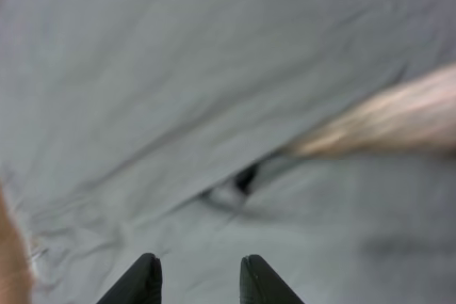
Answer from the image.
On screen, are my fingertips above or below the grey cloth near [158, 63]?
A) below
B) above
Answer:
A) below
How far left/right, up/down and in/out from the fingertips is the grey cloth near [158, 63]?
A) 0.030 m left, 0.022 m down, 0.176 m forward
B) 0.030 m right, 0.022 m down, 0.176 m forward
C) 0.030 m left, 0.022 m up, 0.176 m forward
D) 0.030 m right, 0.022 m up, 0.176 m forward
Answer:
C) 0.030 m left, 0.022 m up, 0.176 m forward
